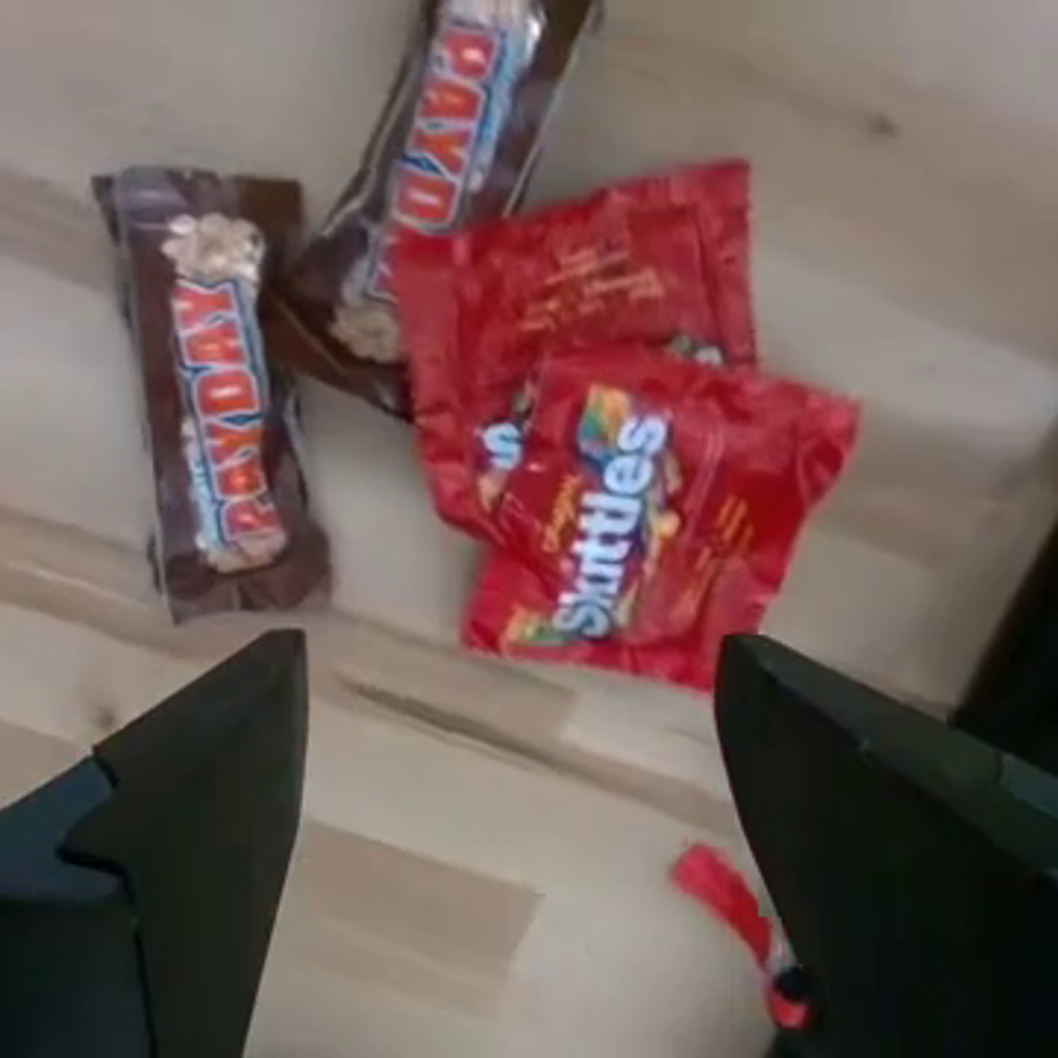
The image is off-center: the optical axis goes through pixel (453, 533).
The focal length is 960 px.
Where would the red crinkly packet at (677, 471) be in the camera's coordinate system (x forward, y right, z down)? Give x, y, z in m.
(0.214, 0.051, -0.012)

